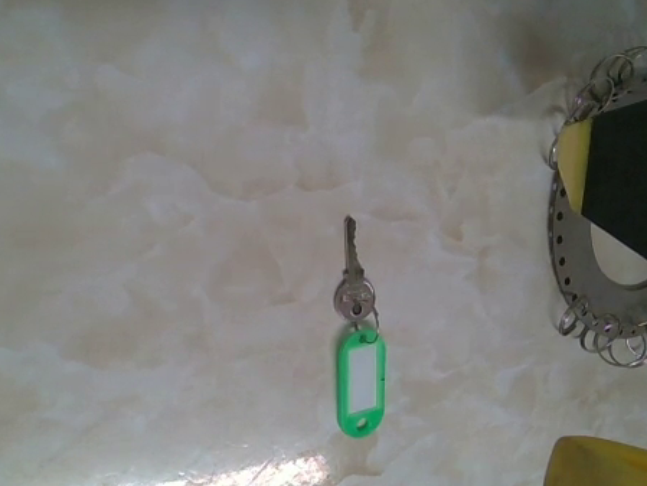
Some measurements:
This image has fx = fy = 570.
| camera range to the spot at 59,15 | 17 centimeters |
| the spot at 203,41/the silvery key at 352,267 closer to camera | the spot at 203,41 |
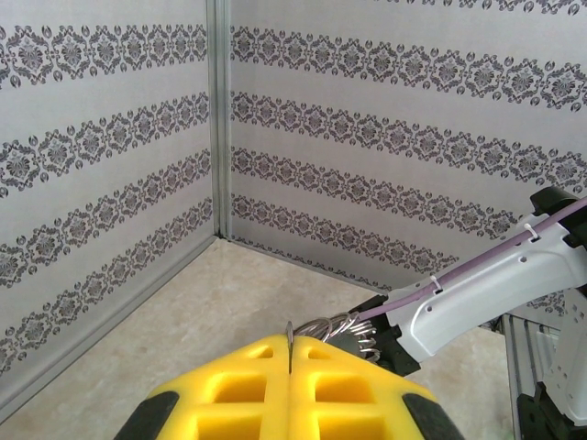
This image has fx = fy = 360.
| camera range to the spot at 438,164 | 72 centimeters |
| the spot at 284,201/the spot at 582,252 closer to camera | the spot at 582,252 |
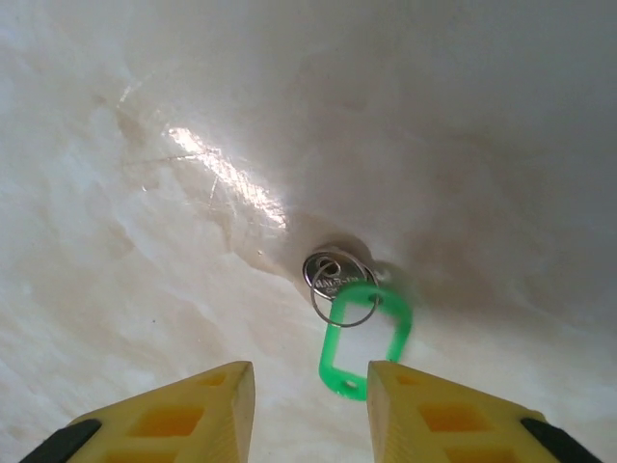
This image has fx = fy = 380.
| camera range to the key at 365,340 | 11 centimeters |
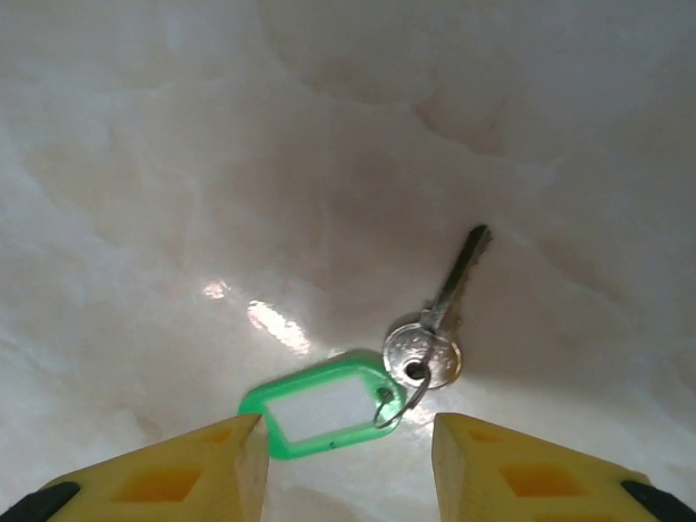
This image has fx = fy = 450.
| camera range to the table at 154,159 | 11 centimeters |
